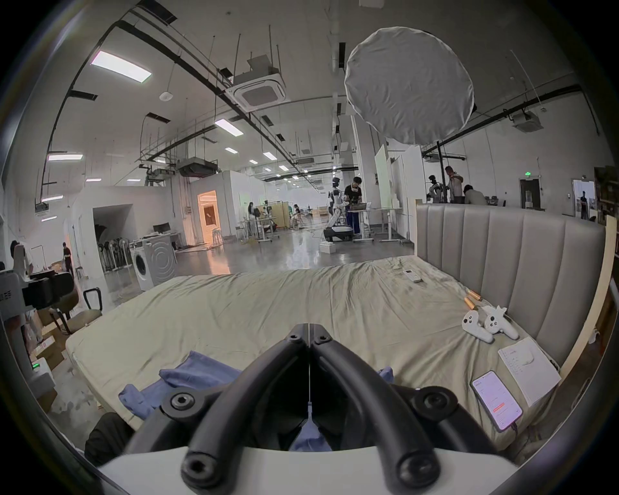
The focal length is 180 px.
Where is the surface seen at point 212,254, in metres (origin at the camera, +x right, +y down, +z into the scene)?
(-2.896, 0.194, 4.966)

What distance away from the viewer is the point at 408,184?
116.15 inches

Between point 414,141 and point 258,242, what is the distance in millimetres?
5545

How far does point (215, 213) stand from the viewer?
706.7 cm

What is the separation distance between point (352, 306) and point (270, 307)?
1.122 ft

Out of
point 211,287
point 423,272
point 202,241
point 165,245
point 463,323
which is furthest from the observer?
point 202,241

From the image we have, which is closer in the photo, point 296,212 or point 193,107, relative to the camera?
point 193,107

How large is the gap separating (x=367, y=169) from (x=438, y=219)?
5.50 meters

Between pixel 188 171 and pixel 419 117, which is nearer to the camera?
pixel 419 117

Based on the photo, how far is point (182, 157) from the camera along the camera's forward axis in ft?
19.69

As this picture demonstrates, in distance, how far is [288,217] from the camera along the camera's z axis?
750.9 cm

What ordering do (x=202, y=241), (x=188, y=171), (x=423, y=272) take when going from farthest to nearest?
(x=202, y=241) → (x=188, y=171) → (x=423, y=272)

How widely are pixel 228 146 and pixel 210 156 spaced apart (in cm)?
94.8

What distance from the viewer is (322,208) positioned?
7.50 meters

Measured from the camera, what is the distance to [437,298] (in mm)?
588

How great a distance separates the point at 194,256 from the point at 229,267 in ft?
8.51

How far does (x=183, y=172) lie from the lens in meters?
5.77

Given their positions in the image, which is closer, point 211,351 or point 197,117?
point 211,351

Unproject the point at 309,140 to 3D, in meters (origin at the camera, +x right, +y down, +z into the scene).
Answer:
(-0.005, -4.900, 7.503)

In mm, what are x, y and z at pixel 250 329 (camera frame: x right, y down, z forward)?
(-210, 293, 588)

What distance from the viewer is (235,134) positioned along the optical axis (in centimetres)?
436.1

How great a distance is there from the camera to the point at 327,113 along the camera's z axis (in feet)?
20.45

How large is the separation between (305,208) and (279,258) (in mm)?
4462
